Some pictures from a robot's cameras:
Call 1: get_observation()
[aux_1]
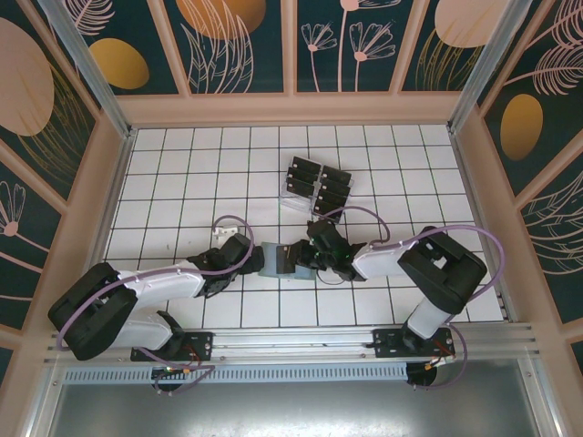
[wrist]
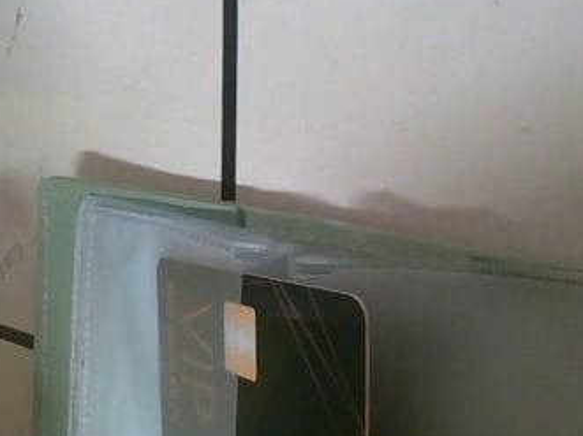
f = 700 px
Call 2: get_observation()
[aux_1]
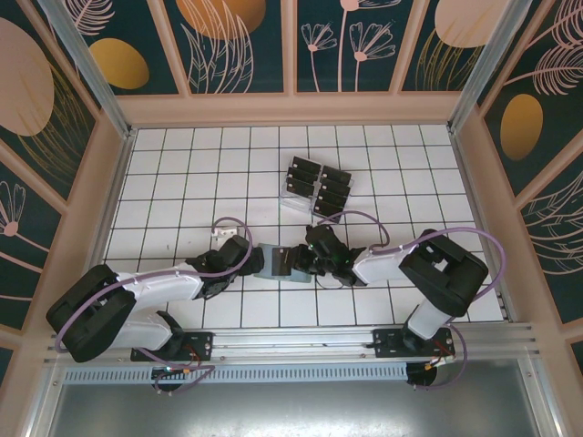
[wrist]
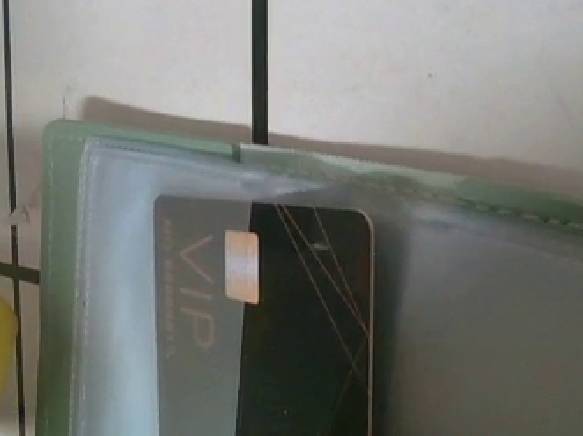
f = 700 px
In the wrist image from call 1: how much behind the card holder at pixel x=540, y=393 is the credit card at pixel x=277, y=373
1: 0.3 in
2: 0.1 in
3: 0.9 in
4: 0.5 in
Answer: 3
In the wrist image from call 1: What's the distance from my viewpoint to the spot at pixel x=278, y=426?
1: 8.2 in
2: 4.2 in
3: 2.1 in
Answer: 2
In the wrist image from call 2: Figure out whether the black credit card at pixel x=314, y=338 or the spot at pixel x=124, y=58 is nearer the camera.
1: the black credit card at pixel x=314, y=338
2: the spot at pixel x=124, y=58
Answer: 1
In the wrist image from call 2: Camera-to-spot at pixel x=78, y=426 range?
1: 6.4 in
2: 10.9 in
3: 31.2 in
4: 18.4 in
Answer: 1
